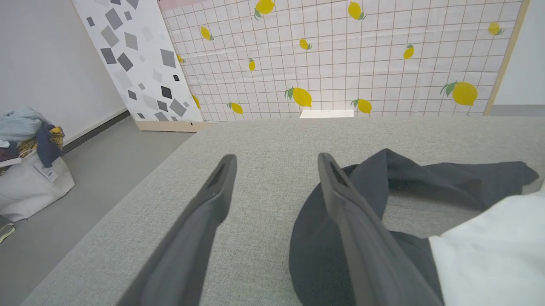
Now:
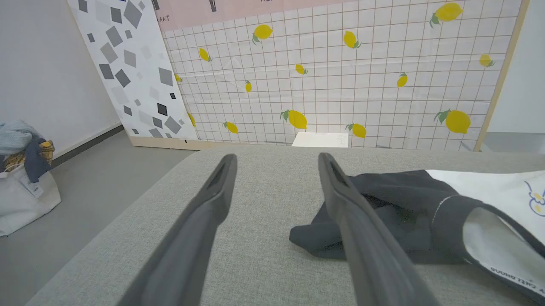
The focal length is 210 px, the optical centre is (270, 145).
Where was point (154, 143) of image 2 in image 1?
[160, 127]
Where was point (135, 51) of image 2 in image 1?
[136, 33]
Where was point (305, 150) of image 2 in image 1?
[312, 120]
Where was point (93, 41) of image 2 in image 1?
[92, 24]
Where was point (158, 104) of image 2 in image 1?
[162, 87]
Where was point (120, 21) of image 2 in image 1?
[118, 2]
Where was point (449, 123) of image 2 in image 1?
[456, 95]
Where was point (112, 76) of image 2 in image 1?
[114, 60]
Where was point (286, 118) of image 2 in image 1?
[290, 96]
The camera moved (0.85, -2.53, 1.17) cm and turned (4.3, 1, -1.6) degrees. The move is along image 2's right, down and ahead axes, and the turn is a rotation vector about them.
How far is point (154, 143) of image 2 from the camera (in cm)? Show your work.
Match in image 1: (160, 127)
Lens distortion: small
Without the rotation = (160, 127) rotated by (-4.3, -1, 1.6) degrees = (156, 140)
Parallax in y = 140 − 143 = -3 px, too small to triangulate
Depth ≈ 137.8 cm
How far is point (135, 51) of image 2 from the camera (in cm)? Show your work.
Match in image 1: (136, 33)
Lens distortion: small
Without the rotation = (136, 33) rotated by (-4.3, -1, 1.6) degrees = (139, 48)
Parallax in x = 139 − 135 = 4 px, too small to triangulate
Depth ≈ 104.4 cm
